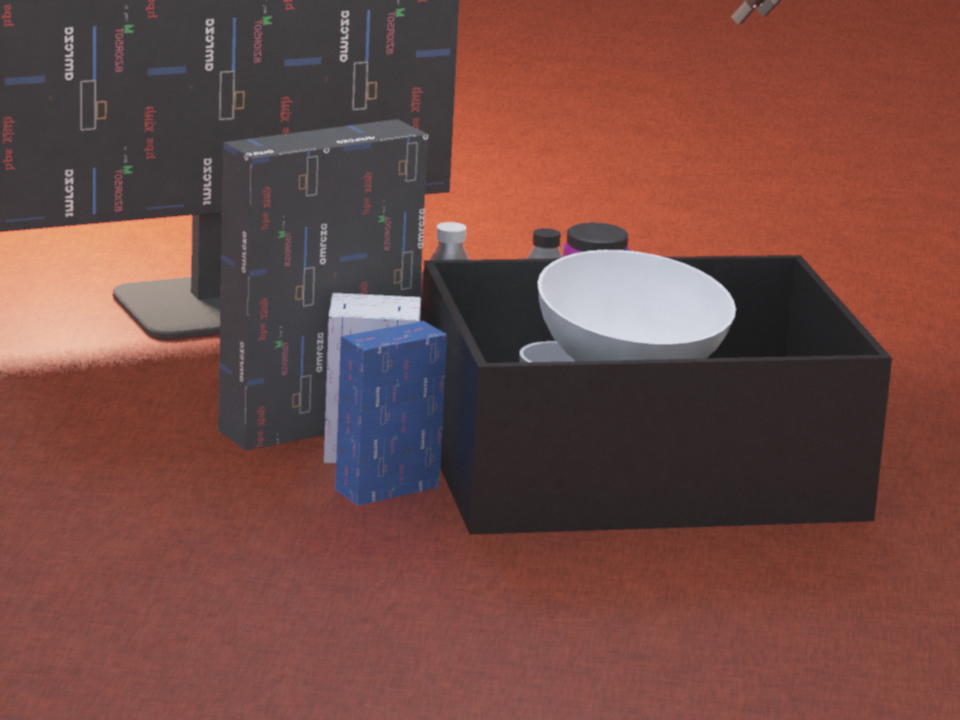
the box near [390, 412] / the spot at [381, 668] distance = 0.37 meters
camera-to-spot at [381, 668] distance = 2.42 meters
the monitor near [189, 89] → the bowl near [633, 307] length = 0.58 meters
the monitor near [189, 89] camera depth = 3.11 meters
the box near [390, 412] depth estimate = 2.71 meters
camera proximity the spot at [837, 328] vs the spot at [911, 190] = The spot at [837, 328]
